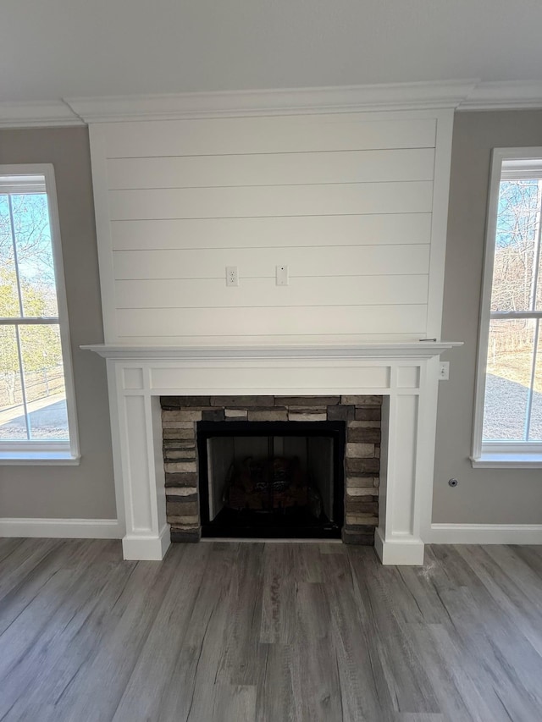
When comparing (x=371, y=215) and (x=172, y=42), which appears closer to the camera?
(x=172, y=42)

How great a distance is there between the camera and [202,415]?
2.35 metres

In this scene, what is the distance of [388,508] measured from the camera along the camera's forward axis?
2.21 m

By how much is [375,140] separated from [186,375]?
1595 millimetres

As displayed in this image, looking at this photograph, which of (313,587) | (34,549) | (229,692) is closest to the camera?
(229,692)

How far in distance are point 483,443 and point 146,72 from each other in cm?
267

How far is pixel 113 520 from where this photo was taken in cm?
247

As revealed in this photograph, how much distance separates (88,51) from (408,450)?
242 centimetres

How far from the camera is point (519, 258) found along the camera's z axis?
225 cm

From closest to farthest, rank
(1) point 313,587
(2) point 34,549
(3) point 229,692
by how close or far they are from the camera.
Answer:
(3) point 229,692, (1) point 313,587, (2) point 34,549

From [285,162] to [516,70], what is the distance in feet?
3.78

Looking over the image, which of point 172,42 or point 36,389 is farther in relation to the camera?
point 36,389

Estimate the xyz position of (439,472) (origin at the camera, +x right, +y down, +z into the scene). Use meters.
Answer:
(1.01, 0.67, 2.34)

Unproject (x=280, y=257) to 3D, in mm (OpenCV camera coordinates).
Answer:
(53, -562, 2129)

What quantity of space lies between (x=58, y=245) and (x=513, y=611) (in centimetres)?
304

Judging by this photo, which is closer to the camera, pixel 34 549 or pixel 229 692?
pixel 229 692

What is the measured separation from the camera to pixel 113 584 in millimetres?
2090

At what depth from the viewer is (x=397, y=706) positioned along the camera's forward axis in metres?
1.43

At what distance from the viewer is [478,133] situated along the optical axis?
2.07 meters

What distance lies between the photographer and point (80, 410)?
2369 mm

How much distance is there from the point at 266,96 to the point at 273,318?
1.11 metres

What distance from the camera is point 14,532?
2.52 m

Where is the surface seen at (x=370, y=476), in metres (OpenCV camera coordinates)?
(0.60, 0.69, 2.36)
